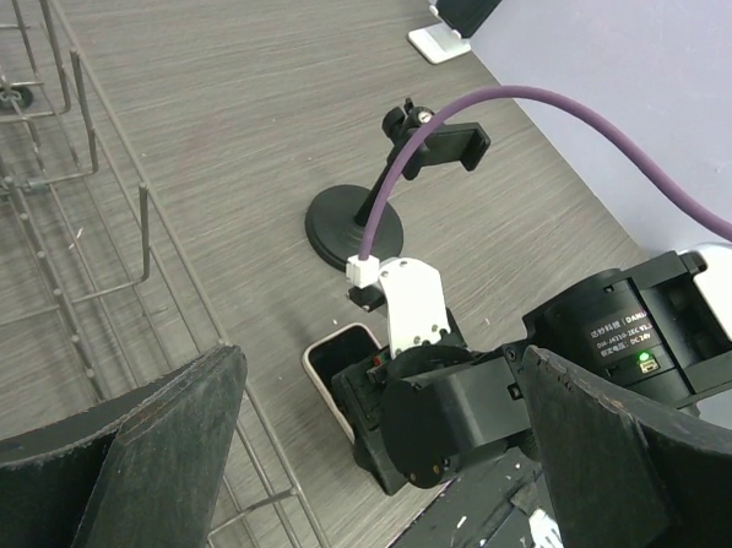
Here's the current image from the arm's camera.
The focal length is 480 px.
Input: If I wanted my jaws lined up with the phone at pixel column 350, row 346, how far would I slide sideways in centimetres?
Output: left 3.7
Input: Does the end effector need a leftward or rightward shift to align with the black clamp mount?
Output: left
Input: How much does the wrist need to advance for the fingertips to be even with the black clamp mount in centimetres? Number only.
Output: 32.2
Input: How far in front of the end effector tip, along its axis, is the phone at pixel column 350, row 346 in centimetres? Number only.
Output: 18.1
